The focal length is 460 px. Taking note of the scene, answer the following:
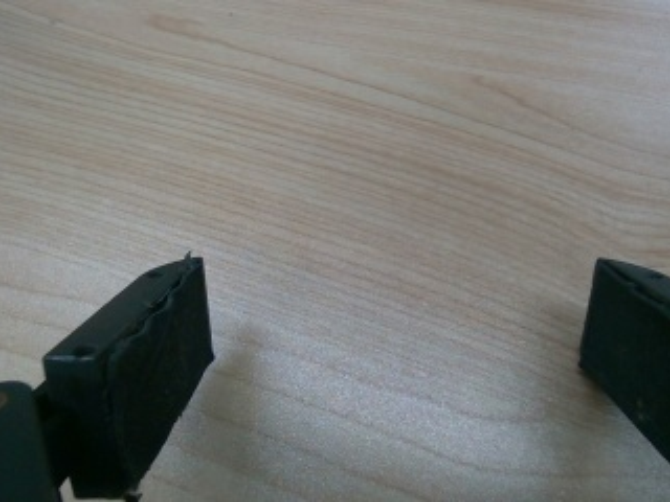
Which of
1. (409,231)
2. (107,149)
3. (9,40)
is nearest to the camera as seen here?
(409,231)

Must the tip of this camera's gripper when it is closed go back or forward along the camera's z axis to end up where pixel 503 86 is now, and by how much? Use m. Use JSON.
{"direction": "forward", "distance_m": 0.027}

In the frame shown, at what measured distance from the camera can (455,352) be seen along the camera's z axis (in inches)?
4.06

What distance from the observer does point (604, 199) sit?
11.8 centimetres

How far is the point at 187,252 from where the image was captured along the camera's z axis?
0.121 metres

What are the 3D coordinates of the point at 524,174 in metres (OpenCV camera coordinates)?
(0.053, -0.021, 0.123)

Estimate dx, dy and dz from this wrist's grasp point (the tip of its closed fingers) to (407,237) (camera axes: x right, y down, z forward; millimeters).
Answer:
(5, -12, 6)

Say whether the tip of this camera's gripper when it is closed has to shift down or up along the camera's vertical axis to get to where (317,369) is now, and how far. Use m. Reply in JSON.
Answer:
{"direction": "down", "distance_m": 0.018}

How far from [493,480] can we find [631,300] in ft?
0.150

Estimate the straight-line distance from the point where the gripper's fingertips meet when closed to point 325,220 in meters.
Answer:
0.025

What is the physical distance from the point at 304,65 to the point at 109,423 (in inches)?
4.82

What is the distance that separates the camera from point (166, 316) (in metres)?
0.076

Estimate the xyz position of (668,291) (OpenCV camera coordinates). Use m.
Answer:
(0.054, 0.007, 0.071)

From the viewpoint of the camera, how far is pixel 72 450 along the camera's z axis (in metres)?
0.063

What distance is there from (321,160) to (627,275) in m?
0.083

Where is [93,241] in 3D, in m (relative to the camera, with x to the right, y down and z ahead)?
(-0.064, -0.003, 0.124)

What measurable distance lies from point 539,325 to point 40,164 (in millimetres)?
146

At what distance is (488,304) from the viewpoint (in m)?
0.107

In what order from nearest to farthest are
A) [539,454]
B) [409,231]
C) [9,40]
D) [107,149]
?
[539,454] → [409,231] → [107,149] → [9,40]

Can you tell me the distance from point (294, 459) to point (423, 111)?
0.333ft

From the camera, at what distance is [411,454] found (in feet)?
0.309

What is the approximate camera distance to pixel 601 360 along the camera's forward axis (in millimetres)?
87

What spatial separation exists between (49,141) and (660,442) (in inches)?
6.67

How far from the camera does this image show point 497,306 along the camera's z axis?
107 millimetres

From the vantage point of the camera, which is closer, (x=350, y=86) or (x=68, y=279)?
(x=68, y=279)

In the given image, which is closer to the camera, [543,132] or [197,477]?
[197,477]

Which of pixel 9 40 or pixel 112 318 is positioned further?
pixel 9 40
